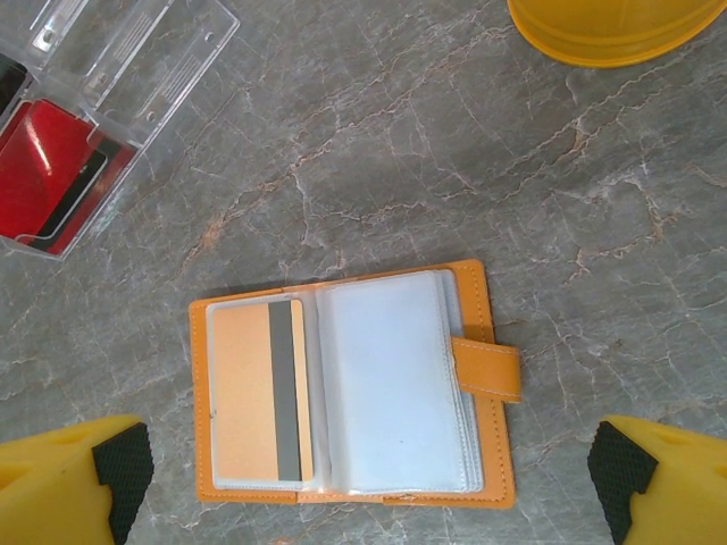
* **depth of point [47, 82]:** 255mm
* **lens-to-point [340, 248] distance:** 225mm
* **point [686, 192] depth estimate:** 173mm
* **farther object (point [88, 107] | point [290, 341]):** point [88, 107]
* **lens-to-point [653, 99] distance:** 180mm
